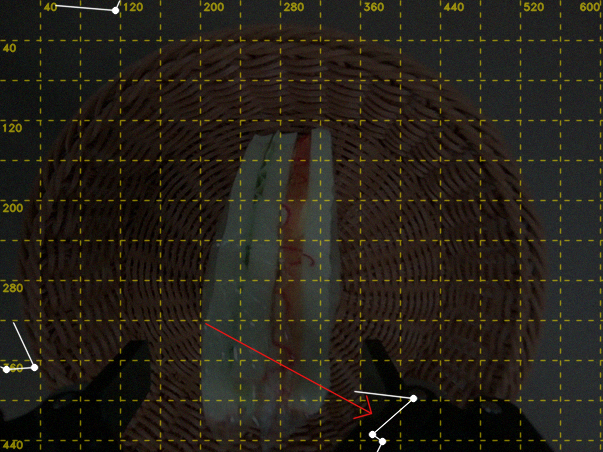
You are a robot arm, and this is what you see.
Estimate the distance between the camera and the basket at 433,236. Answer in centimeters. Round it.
23cm
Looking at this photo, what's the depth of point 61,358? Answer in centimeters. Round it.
22cm
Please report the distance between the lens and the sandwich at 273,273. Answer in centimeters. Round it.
15cm
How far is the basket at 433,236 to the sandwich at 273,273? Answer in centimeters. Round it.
13cm
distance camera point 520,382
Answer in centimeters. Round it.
21cm
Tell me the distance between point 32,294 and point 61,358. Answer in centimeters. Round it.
4cm
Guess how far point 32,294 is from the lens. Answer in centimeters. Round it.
21cm
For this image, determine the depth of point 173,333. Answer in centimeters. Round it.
25cm
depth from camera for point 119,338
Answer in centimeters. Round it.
25cm
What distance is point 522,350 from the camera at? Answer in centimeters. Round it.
20cm
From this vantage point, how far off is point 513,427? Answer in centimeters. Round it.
9cm
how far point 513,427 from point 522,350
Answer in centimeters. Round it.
13cm
